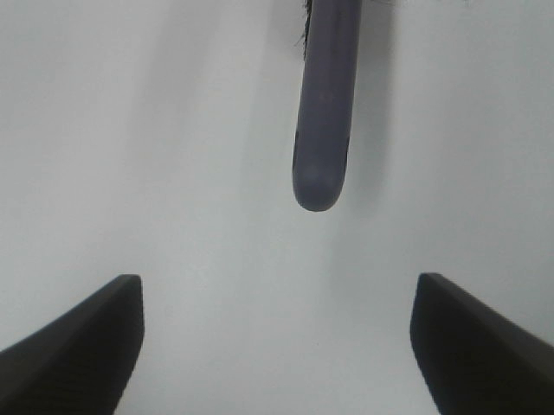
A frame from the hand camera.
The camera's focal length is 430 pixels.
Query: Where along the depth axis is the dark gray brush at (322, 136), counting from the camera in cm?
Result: 21.8
